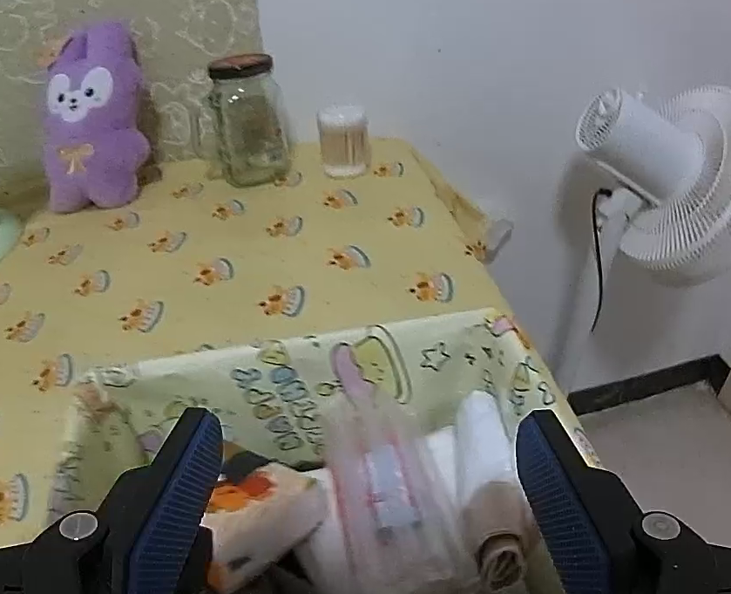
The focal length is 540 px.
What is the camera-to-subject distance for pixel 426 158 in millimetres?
732

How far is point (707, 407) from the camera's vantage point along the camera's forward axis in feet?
3.837

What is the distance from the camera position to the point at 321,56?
62.5 cm

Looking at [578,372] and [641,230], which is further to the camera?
[578,372]

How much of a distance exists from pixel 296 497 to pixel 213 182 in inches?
19.19

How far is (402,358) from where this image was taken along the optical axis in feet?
0.784

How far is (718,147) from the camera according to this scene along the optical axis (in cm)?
54.9

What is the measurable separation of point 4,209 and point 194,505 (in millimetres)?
629

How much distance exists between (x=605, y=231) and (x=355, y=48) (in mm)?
406

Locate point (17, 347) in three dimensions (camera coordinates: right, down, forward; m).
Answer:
(-0.288, 0.044, 0.377)

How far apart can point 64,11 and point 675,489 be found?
141.2 cm

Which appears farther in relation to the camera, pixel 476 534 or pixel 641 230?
pixel 641 230

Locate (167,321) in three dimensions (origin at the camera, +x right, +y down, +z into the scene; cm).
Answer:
(-15.4, 2.0, 40.0)

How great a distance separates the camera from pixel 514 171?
76.8 cm

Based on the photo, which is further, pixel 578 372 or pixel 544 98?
pixel 578 372

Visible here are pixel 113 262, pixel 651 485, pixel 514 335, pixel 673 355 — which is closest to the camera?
pixel 514 335

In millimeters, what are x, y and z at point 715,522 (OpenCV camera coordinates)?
(766, 502, 920)

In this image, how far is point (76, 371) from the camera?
0.355m

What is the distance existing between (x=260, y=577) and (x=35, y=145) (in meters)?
0.672

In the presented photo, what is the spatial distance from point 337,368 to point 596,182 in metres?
0.719

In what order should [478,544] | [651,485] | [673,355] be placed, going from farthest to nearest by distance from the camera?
[673,355] > [651,485] > [478,544]

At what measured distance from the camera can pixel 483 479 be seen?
18.5 centimetres

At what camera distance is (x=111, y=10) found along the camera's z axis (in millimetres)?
534
